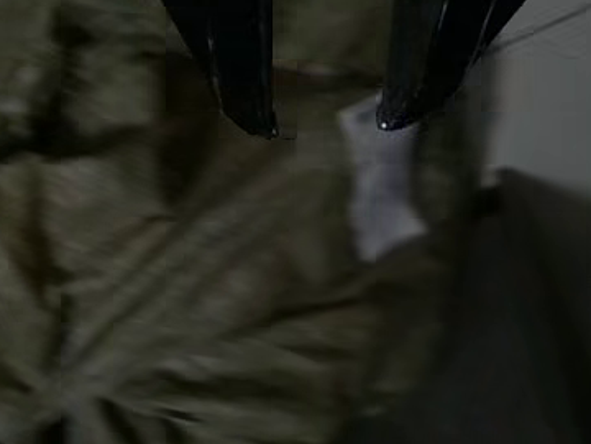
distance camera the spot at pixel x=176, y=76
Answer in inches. 15.9
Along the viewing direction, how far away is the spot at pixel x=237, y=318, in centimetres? 44.9
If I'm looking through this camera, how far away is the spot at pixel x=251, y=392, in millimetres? 474
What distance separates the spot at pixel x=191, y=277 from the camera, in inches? 16.6
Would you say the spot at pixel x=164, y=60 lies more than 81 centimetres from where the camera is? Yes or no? No
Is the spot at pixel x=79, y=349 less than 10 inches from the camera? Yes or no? No
